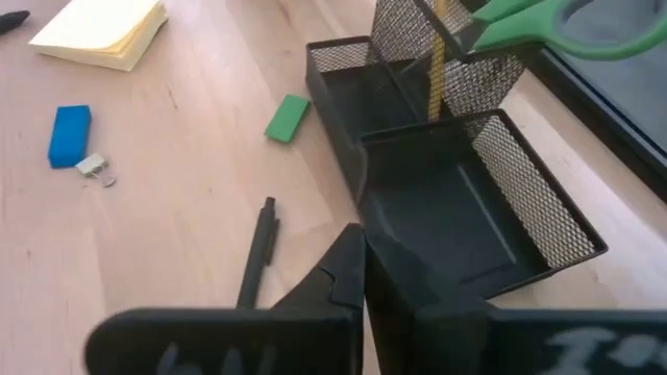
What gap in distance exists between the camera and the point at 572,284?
8.64 inches

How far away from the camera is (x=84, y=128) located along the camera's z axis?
237 millimetres

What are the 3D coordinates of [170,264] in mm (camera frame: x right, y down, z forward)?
(-98, 46, 201)

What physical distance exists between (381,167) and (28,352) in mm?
218

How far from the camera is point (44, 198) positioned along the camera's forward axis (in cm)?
21.4

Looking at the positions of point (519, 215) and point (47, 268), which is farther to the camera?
point (519, 215)

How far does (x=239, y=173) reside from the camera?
23.8cm

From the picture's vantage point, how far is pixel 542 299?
213 mm

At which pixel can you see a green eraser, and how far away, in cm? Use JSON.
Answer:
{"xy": [287, 118], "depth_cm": 26.0}

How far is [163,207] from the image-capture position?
21.9 centimetres

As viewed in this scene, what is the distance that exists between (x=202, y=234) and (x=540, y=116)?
0.290 meters

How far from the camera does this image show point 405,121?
9.60 inches

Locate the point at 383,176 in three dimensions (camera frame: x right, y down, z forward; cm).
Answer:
(3.4, -0.7, 23.7)

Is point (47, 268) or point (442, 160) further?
point (442, 160)

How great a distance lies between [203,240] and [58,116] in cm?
14.3

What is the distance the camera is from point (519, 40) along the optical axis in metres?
0.182

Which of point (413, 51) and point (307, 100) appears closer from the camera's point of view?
point (413, 51)

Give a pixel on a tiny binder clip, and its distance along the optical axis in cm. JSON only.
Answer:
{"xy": [96, 170], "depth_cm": 22.6}

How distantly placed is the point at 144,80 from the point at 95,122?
0.166ft
